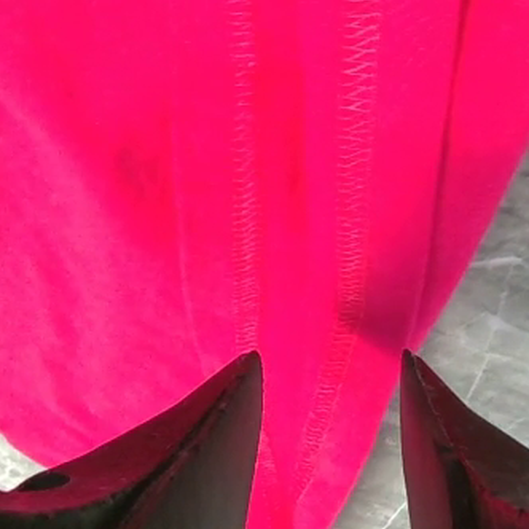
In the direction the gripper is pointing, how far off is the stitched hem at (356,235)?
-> 26 millimeters
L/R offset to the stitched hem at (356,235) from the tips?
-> 6 millimeters right
